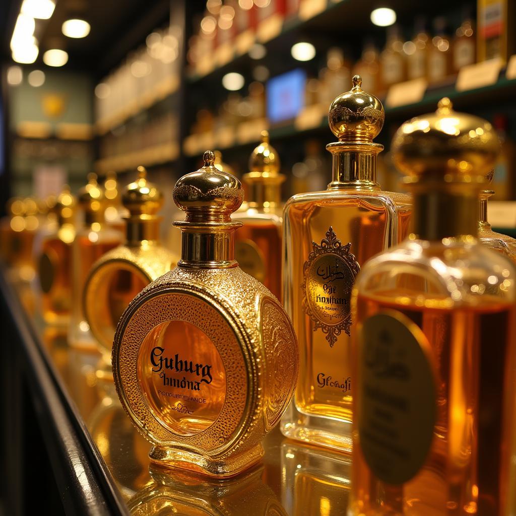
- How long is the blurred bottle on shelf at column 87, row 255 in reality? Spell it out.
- Twelve centimetres
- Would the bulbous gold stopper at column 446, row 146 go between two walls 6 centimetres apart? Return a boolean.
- True
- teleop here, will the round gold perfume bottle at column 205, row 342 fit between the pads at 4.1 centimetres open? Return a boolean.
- False
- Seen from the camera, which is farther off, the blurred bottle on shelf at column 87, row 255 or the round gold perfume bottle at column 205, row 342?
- The blurred bottle on shelf
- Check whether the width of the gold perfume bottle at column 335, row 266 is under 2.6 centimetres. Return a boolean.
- False
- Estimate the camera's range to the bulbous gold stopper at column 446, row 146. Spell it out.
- Thirty-two centimetres
